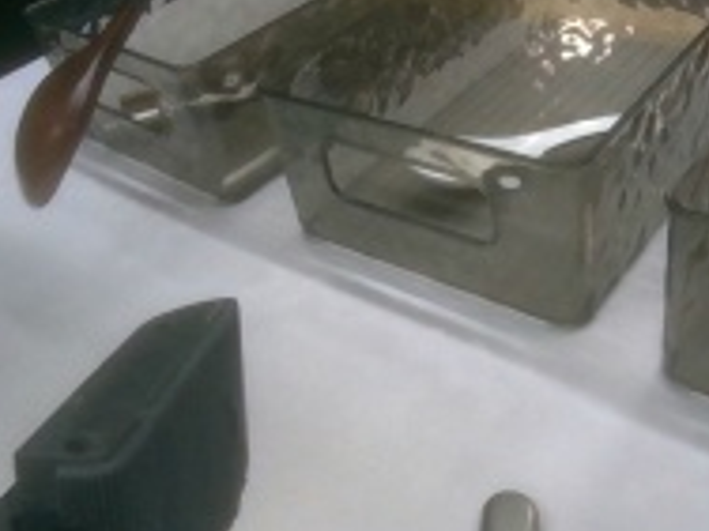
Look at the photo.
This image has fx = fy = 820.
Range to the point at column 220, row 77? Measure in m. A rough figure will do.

Its depth is about 0.39 m.

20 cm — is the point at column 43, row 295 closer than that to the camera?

no

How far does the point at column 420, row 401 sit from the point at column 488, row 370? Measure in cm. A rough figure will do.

I'd say 3 cm.

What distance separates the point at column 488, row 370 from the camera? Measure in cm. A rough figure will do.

Estimated at 30 cm.

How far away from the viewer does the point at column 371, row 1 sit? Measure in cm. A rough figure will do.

45 cm, roughly.

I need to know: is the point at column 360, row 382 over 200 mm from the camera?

yes

